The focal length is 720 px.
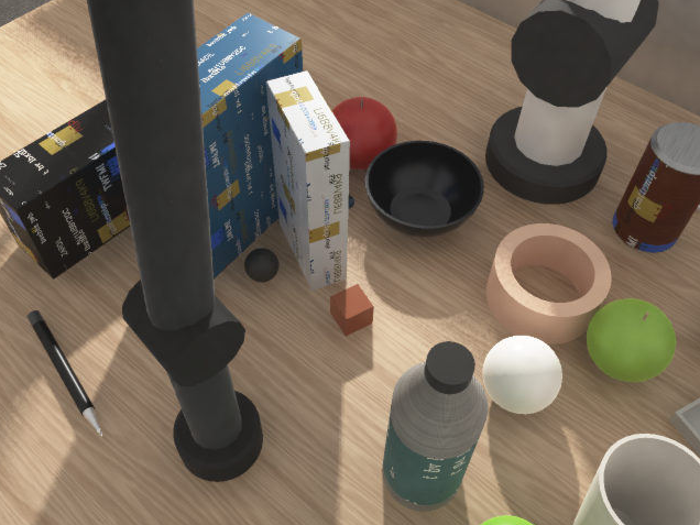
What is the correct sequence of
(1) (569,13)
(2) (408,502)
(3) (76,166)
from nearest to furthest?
(2) (408,502)
(1) (569,13)
(3) (76,166)

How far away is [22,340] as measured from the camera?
658mm

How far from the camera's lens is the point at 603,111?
855mm

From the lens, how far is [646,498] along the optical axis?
54.2 centimetres

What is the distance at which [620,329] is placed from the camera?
1.979 feet

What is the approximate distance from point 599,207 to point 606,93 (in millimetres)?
189

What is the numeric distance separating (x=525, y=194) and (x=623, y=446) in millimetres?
329

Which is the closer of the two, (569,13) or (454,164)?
(569,13)

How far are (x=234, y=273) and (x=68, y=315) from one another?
0.520ft

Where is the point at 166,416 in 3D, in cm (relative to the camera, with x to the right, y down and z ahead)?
(-15.6, 13.2, 61.7)

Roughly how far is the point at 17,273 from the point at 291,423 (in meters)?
0.31

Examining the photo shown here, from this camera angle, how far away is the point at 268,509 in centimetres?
57.2

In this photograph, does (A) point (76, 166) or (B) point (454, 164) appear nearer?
(A) point (76, 166)

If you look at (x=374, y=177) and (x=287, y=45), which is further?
(x=374, y=177)

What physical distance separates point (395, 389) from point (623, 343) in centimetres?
22.4

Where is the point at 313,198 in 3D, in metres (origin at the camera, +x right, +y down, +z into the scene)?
(-0.030, -0.052, 0.591)

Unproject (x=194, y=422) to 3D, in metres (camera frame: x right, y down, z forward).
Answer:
(-0.113, 0.116, 0.525)

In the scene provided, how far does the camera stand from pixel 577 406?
0.63 metres

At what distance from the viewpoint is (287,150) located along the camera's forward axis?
0.60 m

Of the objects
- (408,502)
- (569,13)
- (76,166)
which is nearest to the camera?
(408,502)

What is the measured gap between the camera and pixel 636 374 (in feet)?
1.99

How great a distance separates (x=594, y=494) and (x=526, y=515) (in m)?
0.10

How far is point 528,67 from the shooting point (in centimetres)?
66.3
